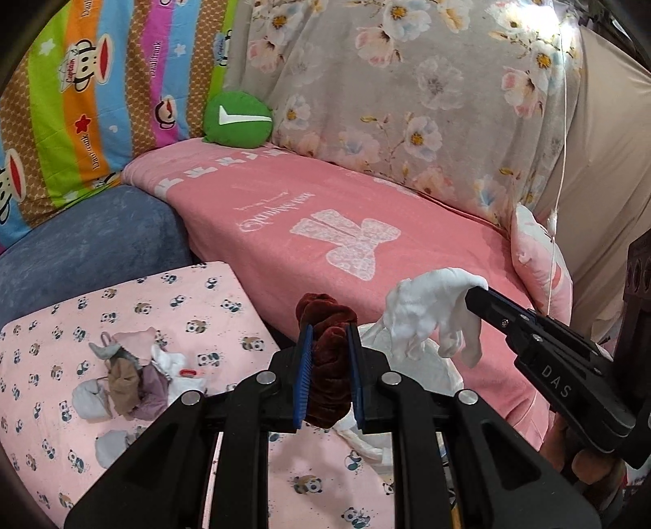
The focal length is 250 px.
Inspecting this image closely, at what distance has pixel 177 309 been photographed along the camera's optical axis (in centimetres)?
37.5

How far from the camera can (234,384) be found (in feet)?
1.013

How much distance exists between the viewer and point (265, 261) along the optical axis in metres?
0.521

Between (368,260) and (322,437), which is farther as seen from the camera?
(368,260)

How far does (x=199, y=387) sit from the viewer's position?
0.246 metres

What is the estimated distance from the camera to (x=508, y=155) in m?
0.697

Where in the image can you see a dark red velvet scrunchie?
[326, 379]

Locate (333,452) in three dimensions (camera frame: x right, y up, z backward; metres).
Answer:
(0.003, -0.241, -0.260)

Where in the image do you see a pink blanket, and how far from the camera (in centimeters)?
(366, 212), 72.7 centimeters

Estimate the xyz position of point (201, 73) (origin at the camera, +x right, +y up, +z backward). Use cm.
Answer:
(-57.6, 85.5, -74.6)

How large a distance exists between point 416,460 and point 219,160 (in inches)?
39.88

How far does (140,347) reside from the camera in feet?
0.753

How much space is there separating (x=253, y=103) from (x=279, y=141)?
251 millimetres

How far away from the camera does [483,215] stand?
0.871 metres

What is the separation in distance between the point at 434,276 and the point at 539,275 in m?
0.624

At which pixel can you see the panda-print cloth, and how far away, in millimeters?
(212, 309), 398 millimeters

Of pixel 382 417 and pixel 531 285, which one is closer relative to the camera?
pixel 382 417

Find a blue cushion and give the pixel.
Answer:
[90,240]

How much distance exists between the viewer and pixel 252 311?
0.421m

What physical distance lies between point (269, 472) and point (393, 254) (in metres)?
0.505

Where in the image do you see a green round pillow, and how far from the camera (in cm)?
(238, 119), 97.2 cm

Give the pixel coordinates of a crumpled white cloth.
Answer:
(427, 318)

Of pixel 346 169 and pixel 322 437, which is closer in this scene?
pixel 322 437
